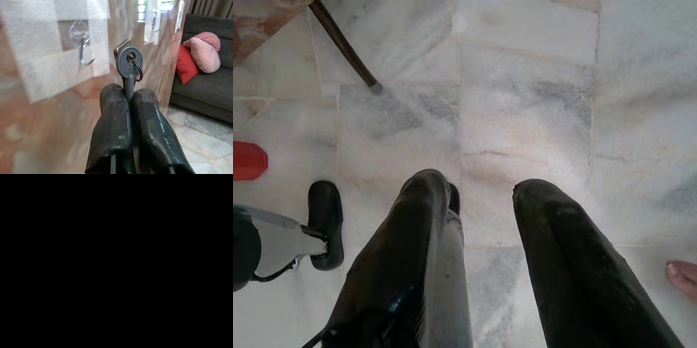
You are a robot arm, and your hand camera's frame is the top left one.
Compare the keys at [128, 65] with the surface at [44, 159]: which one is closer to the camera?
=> the keys at [128, 65]
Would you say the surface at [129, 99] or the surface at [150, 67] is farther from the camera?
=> the surface at [150, 67]
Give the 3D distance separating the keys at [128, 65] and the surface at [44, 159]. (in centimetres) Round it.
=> 11 cm
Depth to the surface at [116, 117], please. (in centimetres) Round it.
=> 6 cm
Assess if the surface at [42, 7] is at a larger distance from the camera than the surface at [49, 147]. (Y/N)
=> N
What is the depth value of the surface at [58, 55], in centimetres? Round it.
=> 12 cm
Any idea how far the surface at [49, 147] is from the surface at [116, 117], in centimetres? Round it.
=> 10 cm
